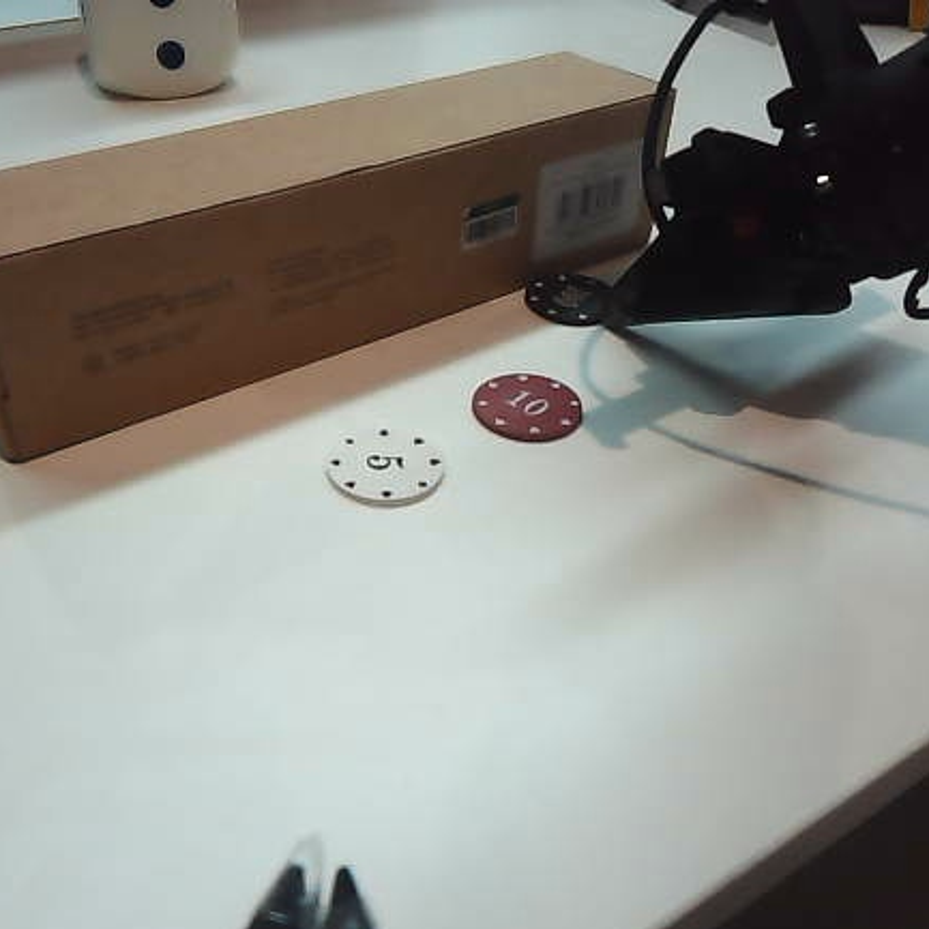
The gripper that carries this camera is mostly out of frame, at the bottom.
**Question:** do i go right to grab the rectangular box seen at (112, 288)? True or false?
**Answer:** false

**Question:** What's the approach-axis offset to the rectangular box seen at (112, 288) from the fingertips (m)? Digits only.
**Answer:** 0.230

